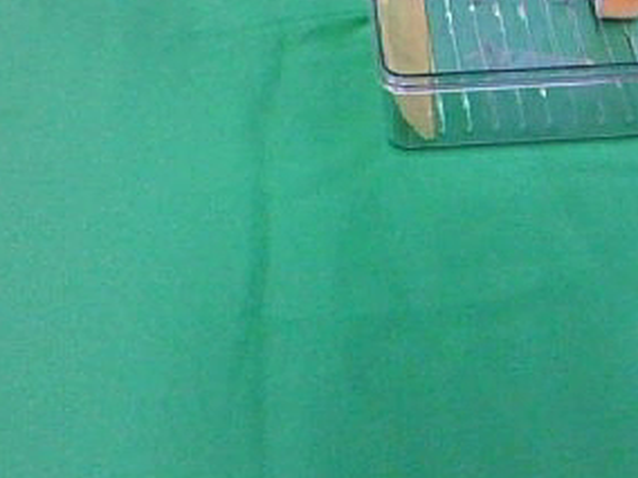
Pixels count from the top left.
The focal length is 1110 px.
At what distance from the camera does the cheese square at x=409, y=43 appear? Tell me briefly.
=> Roughly 46.0 centimetres from the viewpoint.
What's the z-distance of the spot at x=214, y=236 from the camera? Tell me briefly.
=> Somewhere near 42.4 centimetres.
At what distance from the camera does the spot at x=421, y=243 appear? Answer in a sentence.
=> The camera is 42.0 centimetres from the spot at x=421, y=243.
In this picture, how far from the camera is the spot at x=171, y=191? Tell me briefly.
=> About 43.5 centimetres.
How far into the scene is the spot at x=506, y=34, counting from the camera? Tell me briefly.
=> Somewhere near 47.5 centimetres.
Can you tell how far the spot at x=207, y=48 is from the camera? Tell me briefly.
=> Roughly 47.6 centimetres.
